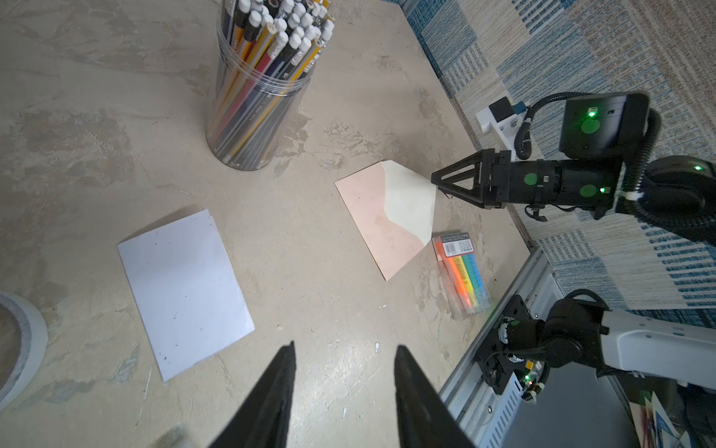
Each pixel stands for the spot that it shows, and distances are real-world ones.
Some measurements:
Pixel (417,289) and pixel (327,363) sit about 18.3 cm from each other.
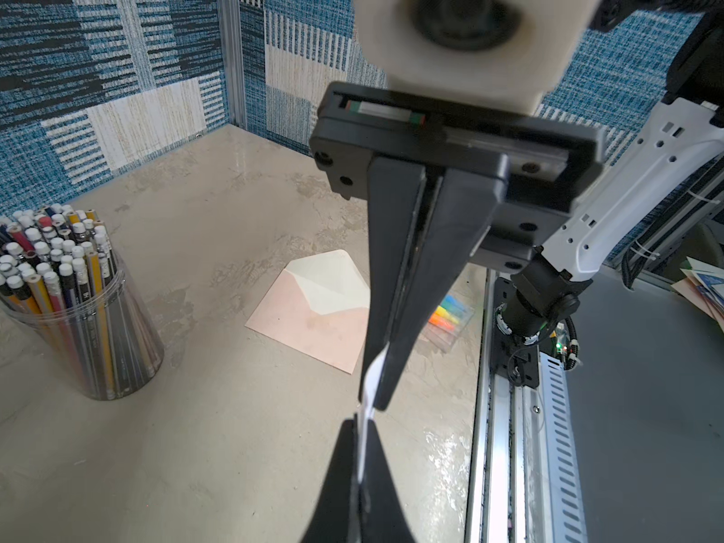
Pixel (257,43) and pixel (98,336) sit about 69.9 cm from each other.
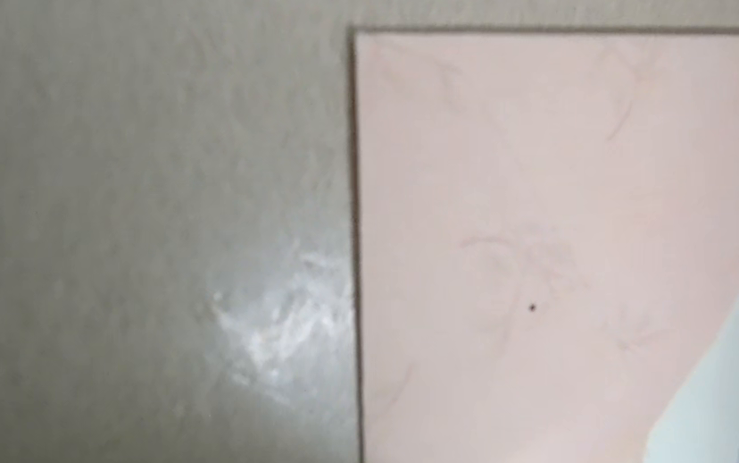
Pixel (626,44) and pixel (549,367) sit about 4.8 cm from each other.
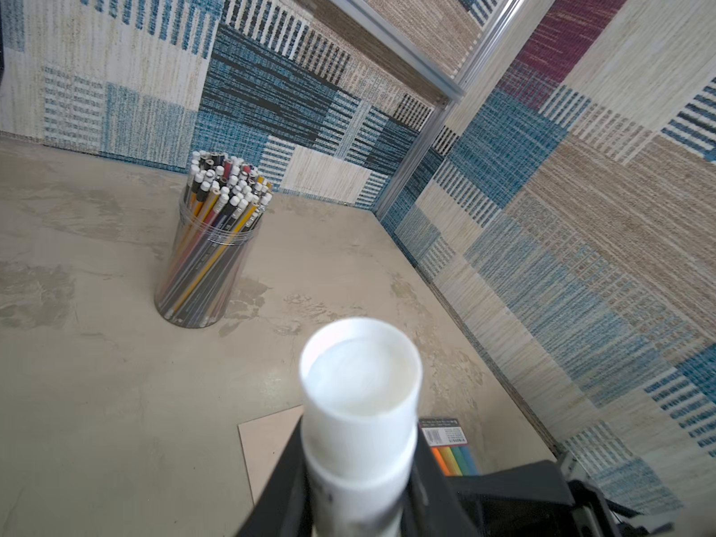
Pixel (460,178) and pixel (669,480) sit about 67.3 cm from each other.
